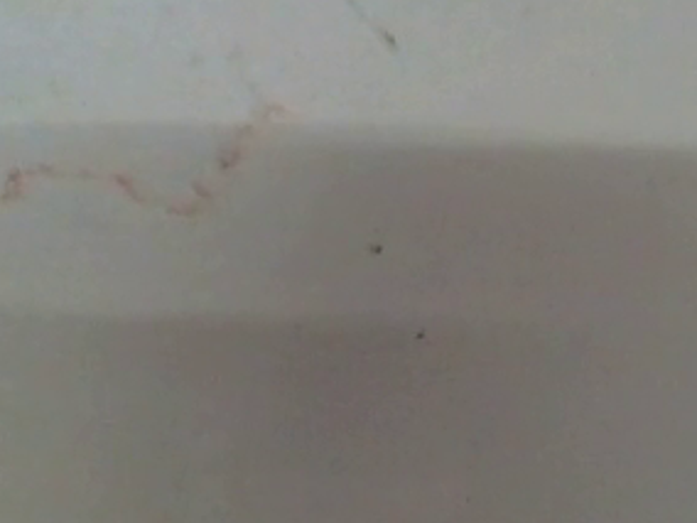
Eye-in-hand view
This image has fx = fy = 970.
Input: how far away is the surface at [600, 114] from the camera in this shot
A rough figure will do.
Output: The surface at [600, 114] sits about 7 cm away.
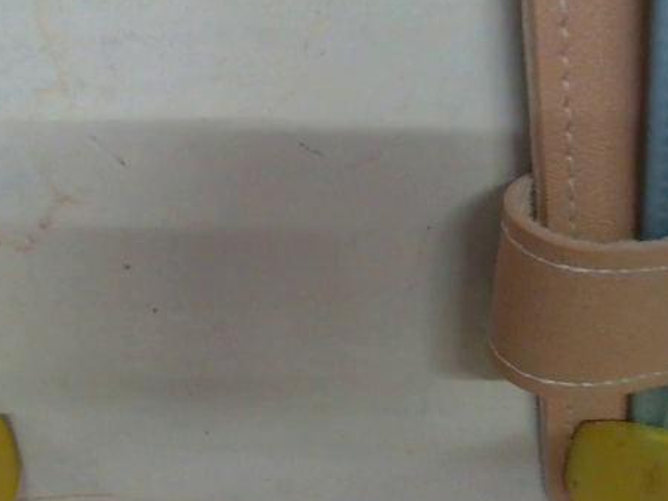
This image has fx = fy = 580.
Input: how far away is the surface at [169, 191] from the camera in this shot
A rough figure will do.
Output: The surface at [169, 191] sits about 7 cm away.
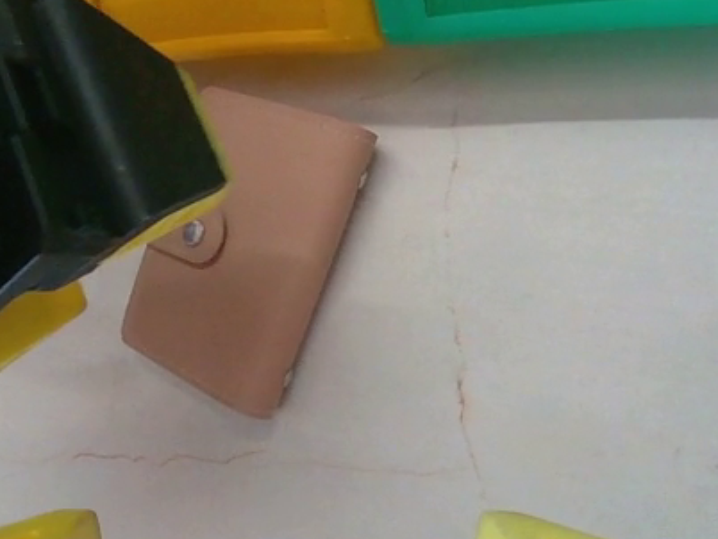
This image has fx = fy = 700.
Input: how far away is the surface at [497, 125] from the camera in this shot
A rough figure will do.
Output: The surface at [497, 125] sits about 23 cm away.
